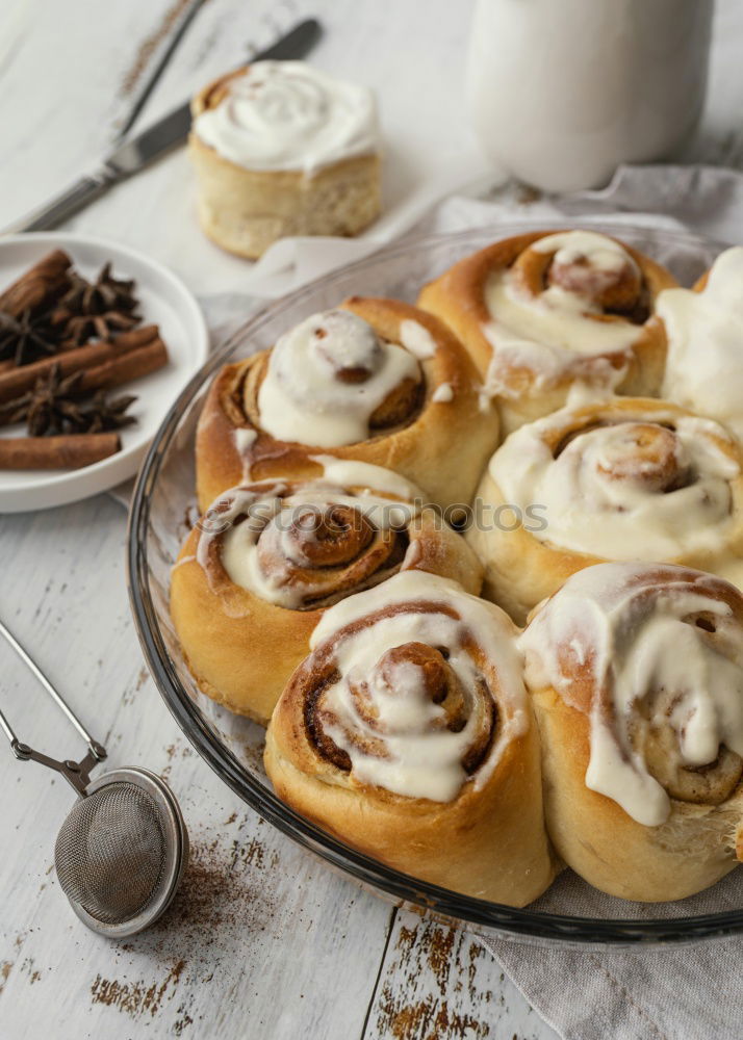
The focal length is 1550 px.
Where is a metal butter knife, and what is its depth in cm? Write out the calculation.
Location: (150, 146)
Edges: (6, 233), (318, 24)
Span in the image = sqrt((318 - 6)^2 + (233 - 24)^2) = 376 px
Actual span ≈ 14.4 cm
Distance = focal length * actual span / span in the image = 1550 * 14.4 / 376 = 59.4 cm
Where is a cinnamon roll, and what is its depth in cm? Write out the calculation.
Location: (418, 741)
Edges: (347, 600), (506, 903)
Span in the image = sqrt((506 - 347)^2 + (903 - 600)^2) = 342 px
Actual span ≈ 8.0 cm
Distance = focal length * actual span / span in the image = 1550 * 8.0 / 342 = 36.3 cm
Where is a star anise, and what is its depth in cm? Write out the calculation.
Location: (96, 308)
Edges: (55, 326), (133, 291)
Span in the image = sqrt((133 - 55)^2 + (326 - 291)^2) = 85 px
Actual span ≈ 2.9 cm
Distance = focal length * actual span / span in the image = 1550 * 2.9 / 85 = 52.9 cm
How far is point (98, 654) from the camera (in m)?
0.447
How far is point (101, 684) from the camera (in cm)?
44.0
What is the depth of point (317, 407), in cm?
42.2
